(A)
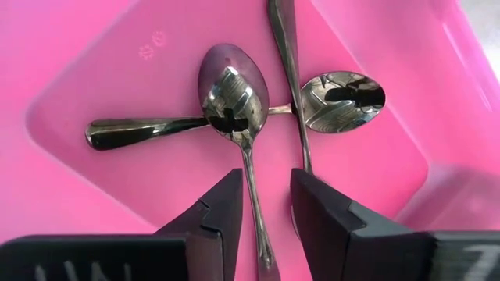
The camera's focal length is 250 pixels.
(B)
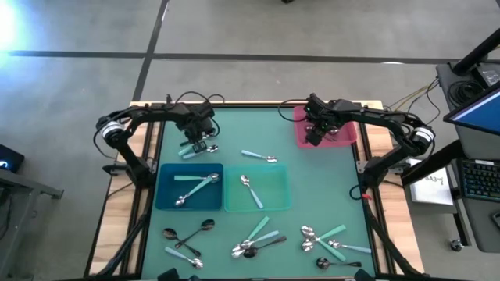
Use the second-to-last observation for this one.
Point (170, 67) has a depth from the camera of 14cm.
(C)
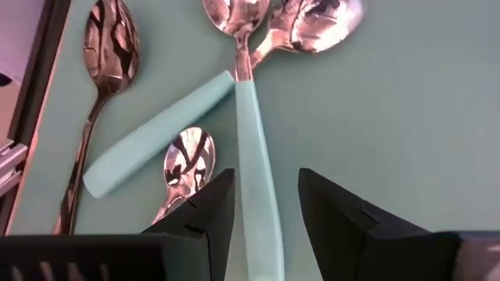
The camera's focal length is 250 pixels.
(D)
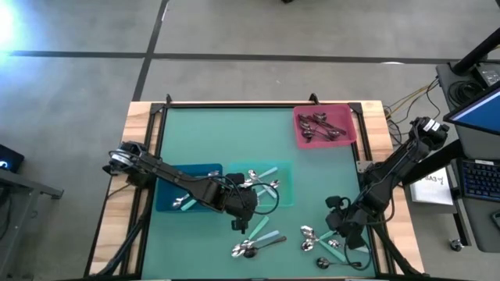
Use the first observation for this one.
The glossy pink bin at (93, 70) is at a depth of 13cm.
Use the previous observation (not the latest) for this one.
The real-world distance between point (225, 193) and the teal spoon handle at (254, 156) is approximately 5cm.
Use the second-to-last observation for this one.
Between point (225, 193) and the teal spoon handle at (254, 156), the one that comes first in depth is point (225, 193).
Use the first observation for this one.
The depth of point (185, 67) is 14cm.
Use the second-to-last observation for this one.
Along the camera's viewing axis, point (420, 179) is 13cm out.
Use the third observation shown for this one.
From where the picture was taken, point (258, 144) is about 14cm away.
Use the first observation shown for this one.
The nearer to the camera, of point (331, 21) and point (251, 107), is point (251, 107).
